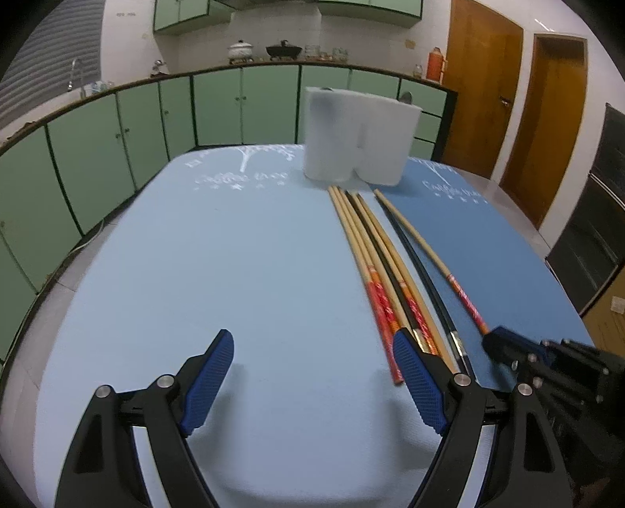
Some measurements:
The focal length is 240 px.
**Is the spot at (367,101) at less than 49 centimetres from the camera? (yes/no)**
Yes.

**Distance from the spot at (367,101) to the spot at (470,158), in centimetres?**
261.0 centimetres.

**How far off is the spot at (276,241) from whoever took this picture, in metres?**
0.214 metres.

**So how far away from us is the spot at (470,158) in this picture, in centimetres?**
206.7 centimetres.

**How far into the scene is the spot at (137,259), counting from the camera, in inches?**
7.2 inches.

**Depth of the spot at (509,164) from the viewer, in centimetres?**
185.0 centimetres.

